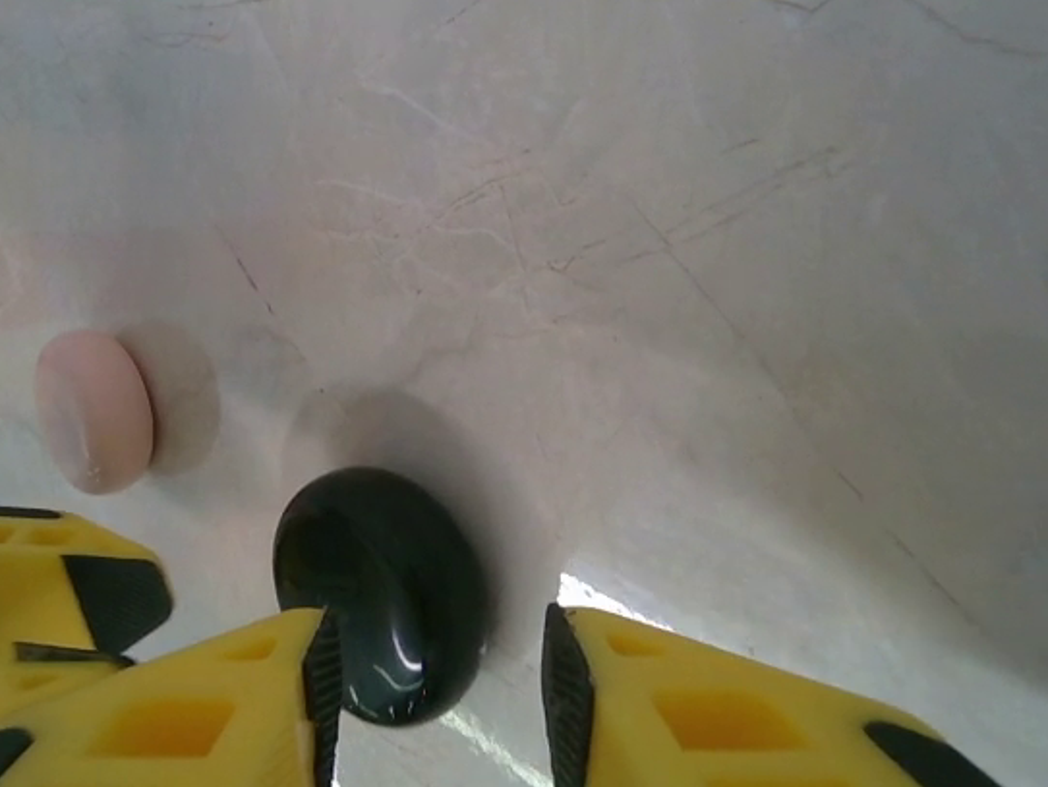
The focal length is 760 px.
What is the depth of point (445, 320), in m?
0.135
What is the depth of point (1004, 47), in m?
0.076
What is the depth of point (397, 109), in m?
0.134
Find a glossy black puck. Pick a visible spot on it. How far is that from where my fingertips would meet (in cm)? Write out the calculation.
Where the fingertips would meet: at (440, 646), depth: about 9.3 cm
Glossy black puck: at (370, 550), depth: about 13.2 cm
Ahead = object depth - fingertip depth = 13.2 - 9.3 = 3.9 cm
Right of the fingertips: about -1.1 cm
Down from the fingertips: about -0.2 cm
Straight-line distance = sqrt(ahead^2 + right^2 + down^2) = sqrt(3.9^2 + (-1.1)^2 + (-0.2)^2) = 4.1 cm
